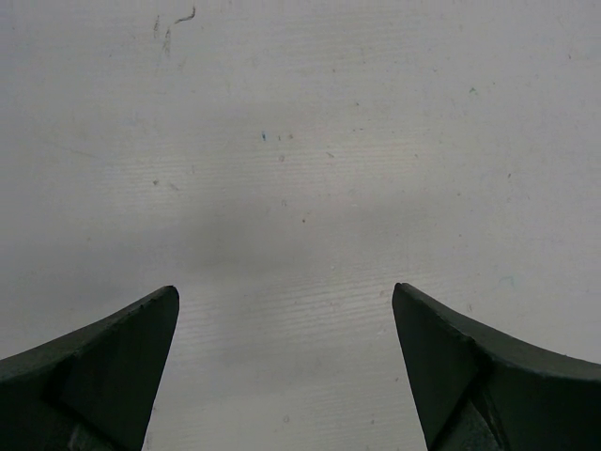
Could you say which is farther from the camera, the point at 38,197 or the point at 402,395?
the point at 402,395

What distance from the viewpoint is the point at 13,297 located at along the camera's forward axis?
9.08 inches

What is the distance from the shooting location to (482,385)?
77 millimetres

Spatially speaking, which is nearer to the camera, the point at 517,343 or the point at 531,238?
the point at 517,343

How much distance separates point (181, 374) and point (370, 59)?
10.04 inches

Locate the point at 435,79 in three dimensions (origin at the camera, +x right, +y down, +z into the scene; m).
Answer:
(0.094, -0.108, 0.265)

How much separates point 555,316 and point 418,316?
0.24m

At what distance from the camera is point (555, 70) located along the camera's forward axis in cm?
27.9

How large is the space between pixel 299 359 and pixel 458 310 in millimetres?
127

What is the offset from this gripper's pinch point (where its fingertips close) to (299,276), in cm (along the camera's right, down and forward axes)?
(0.3, 0.9, 11.0)

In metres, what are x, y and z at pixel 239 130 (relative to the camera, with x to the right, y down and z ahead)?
(-0.045, -0.066, 0.246)

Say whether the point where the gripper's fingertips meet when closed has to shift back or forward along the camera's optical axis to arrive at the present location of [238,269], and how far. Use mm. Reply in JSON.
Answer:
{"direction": "forward", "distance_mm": 103}

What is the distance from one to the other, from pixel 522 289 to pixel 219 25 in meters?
0.29

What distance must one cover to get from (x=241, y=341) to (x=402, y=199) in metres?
0.15

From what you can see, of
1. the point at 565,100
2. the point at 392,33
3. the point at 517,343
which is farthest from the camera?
the point at 565,100

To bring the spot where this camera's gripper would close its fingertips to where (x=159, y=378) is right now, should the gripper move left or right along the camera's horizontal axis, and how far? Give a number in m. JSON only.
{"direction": "left", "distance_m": 0.043}

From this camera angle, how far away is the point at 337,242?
10.26 inches

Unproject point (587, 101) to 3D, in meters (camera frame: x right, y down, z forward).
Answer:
(0.221, -0.100, 0.285)

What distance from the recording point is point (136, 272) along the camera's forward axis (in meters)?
0.24

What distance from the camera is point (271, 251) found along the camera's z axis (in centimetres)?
25.4

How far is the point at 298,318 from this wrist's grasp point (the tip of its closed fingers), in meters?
0.12

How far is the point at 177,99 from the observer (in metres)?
0.24

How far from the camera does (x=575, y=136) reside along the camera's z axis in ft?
0.93

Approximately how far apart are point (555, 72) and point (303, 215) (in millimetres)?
225

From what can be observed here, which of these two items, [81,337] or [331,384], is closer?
[81,337]

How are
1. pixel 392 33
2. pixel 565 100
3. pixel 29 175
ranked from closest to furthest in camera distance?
1. pixel 29 175
2. pixel 392 33
3. pixel 565 100

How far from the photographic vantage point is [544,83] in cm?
27.8
